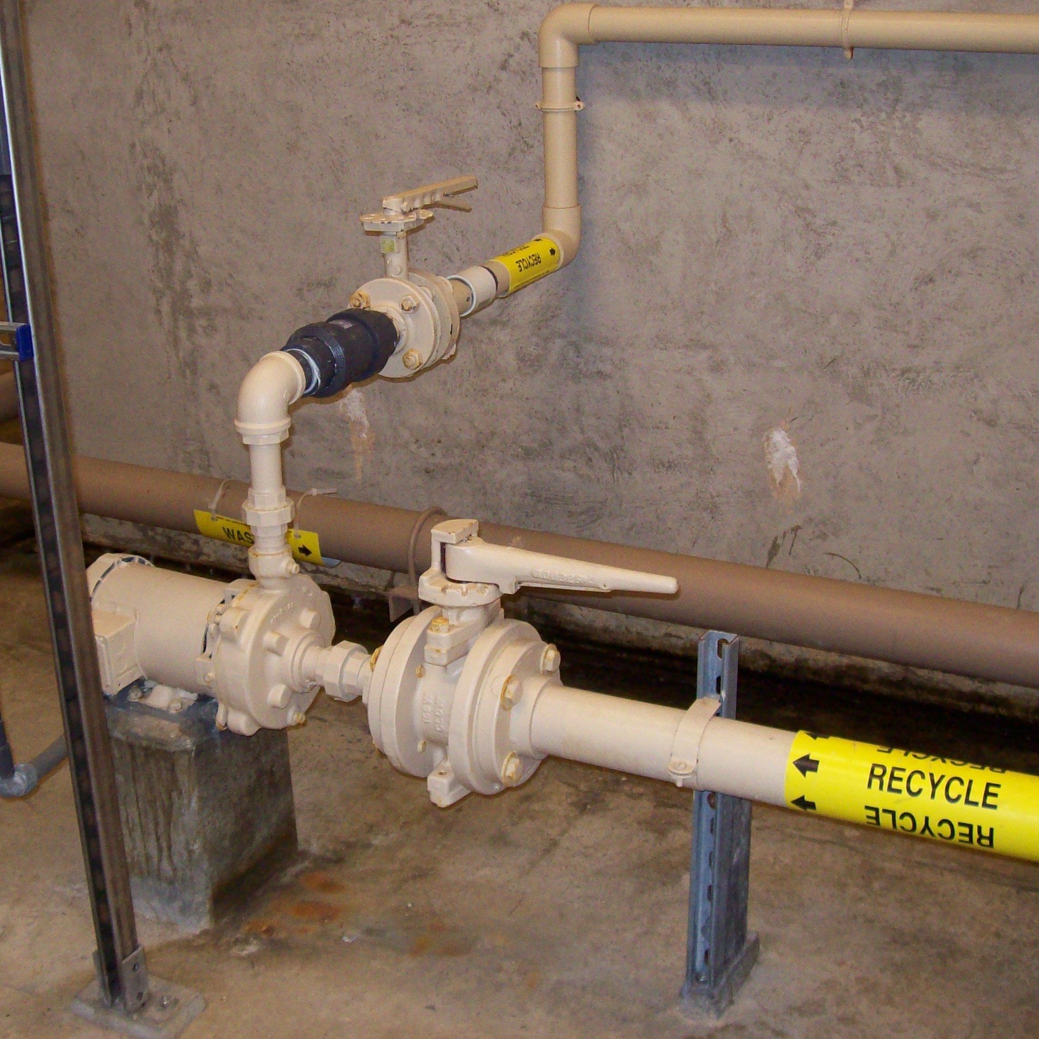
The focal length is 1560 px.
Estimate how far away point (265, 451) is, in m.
2.04
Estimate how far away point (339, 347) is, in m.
2.13
